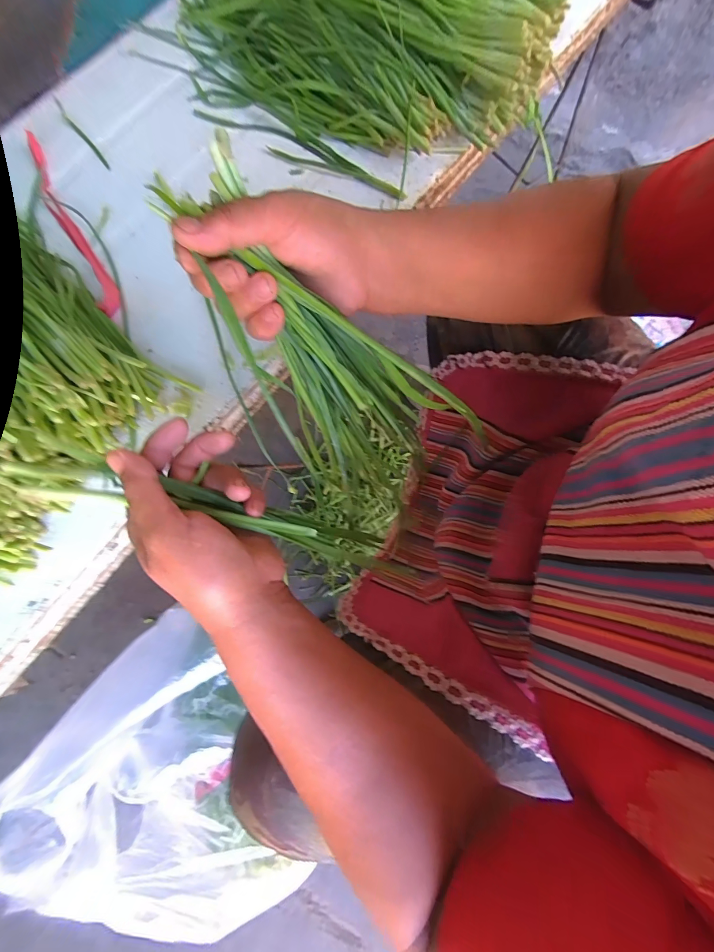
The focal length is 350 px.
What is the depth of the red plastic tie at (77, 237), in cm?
36.4
